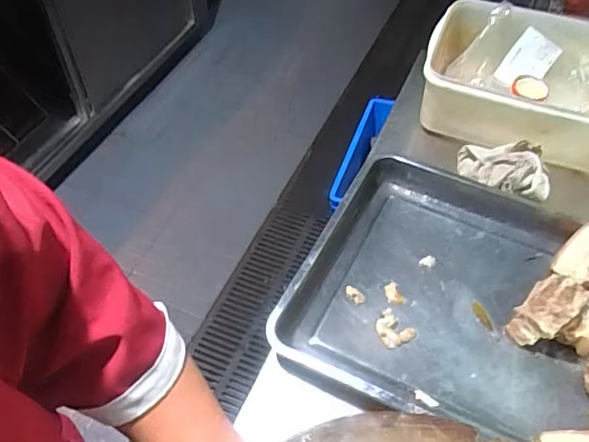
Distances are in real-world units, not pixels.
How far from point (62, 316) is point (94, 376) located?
5.1 centimetres

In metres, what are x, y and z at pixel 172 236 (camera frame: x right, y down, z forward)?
(-0.433, 0.059, 1.945)

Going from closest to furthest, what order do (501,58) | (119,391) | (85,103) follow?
1. (119,391)
2. (501,58)
3. (85,103)

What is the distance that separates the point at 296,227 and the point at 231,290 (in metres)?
0.324

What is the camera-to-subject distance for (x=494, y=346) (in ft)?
2.322

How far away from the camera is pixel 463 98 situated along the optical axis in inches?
35.16

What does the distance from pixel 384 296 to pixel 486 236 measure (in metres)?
0.199

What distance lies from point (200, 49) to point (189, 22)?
5.63 inches

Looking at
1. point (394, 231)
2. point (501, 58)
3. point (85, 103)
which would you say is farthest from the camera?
point (85, 103)

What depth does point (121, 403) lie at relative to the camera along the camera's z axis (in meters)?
0.407

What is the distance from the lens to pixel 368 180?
34.79 inches

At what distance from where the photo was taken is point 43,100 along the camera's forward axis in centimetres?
194.4

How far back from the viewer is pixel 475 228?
0.833 meters

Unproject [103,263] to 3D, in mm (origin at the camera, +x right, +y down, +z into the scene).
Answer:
(-141, 32, 403)

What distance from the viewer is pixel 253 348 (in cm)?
158.7

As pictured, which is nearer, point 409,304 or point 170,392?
point 170,392

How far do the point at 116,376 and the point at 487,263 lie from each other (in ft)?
1.903

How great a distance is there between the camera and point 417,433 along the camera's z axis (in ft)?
1.769

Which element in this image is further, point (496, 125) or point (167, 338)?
point (496, 125)

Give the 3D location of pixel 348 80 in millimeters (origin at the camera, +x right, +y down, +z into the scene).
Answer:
(248, -635, 2495)

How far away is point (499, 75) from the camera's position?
1.023 m

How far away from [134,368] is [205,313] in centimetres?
132.6
